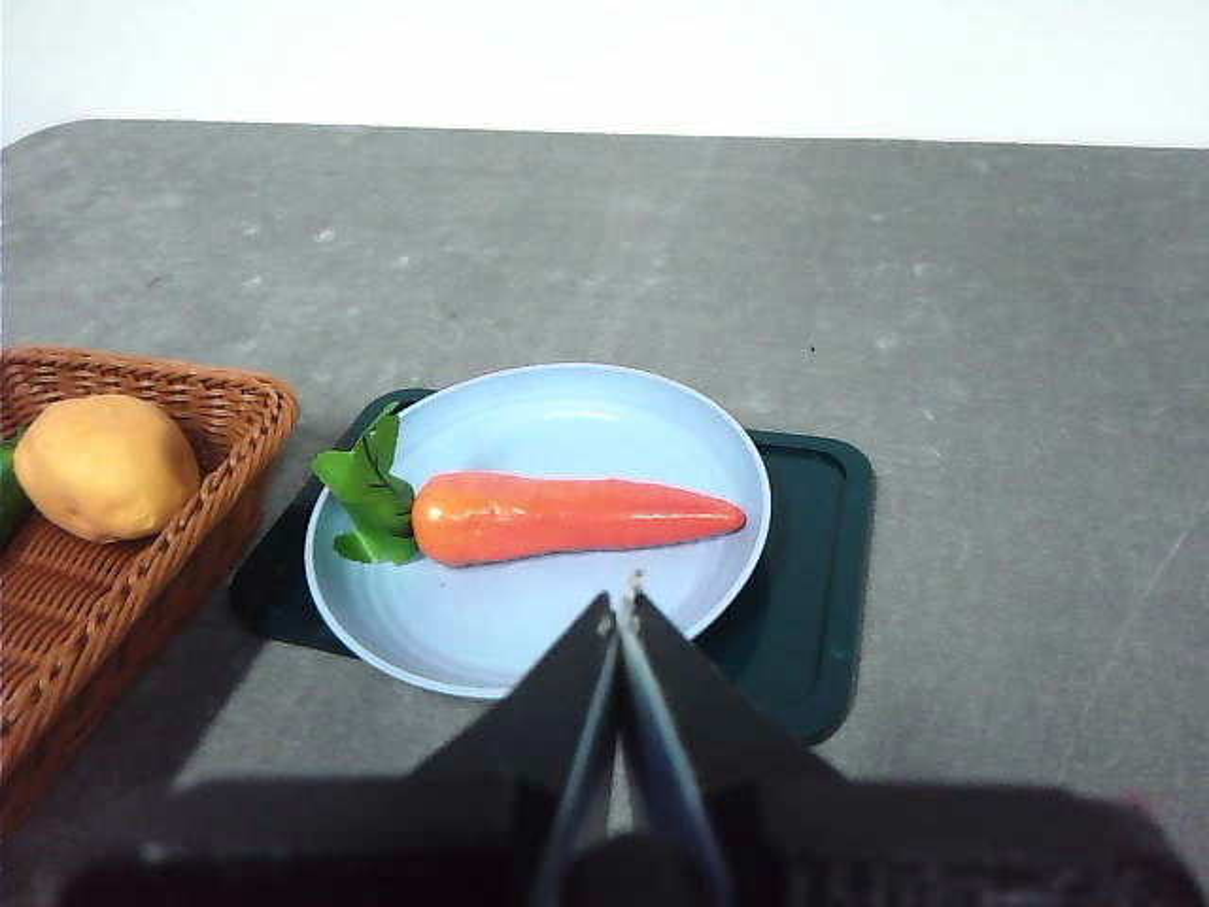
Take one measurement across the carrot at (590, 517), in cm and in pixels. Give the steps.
True size ≈ 14.0 cm
Opposite edges: (412, 517), (745, 517)
Apparent size = 745 - 412 = 333 px
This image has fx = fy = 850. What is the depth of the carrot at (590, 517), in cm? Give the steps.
Depth = focal length × true size / apparent size = 850 × 14.0 / 333 = 35.7 cm
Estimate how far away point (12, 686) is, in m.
0.339
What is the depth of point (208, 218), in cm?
68.7
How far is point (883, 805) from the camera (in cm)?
5.6
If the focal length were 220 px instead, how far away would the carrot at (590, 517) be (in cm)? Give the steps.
Depth = focal length × true size / apparent size = 220 × 14.0 / 333 = 9.2 cm
